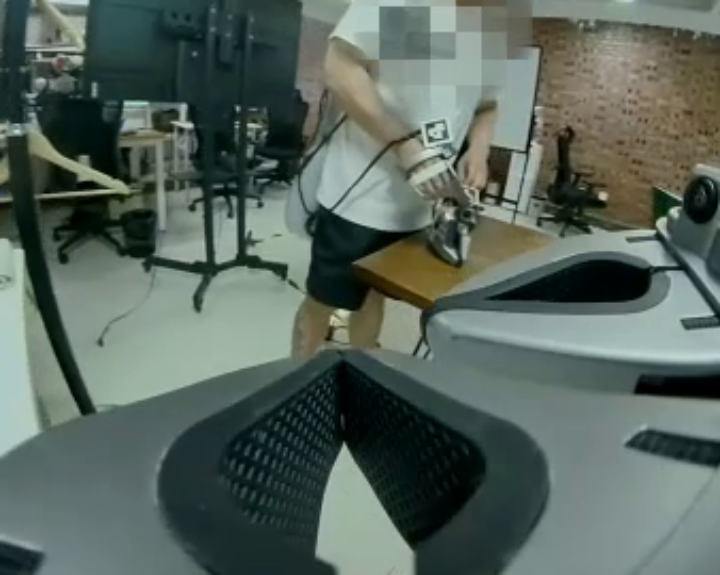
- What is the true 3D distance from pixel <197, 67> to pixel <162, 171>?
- 1.03 metres
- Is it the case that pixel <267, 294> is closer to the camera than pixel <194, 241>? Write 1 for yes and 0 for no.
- 1
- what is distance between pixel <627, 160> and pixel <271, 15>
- 4.08 metres
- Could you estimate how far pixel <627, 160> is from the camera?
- 3.00 metres
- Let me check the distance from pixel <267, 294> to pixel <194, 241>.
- 0.85 metres
